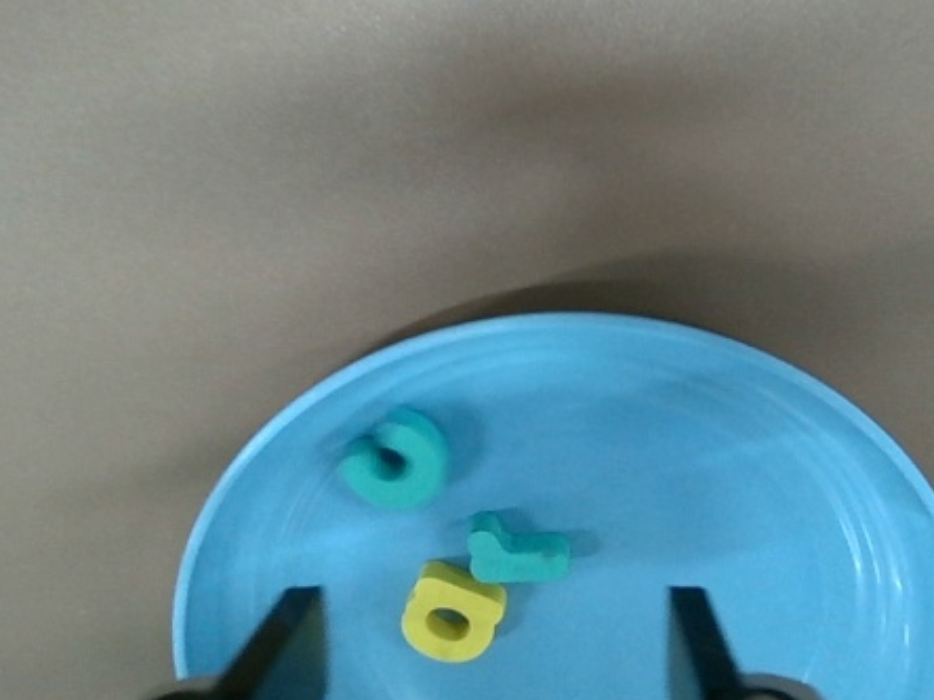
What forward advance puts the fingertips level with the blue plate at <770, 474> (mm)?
Something like 37 millimetres.
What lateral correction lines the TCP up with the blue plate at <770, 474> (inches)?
Probably 2.6 inches right.
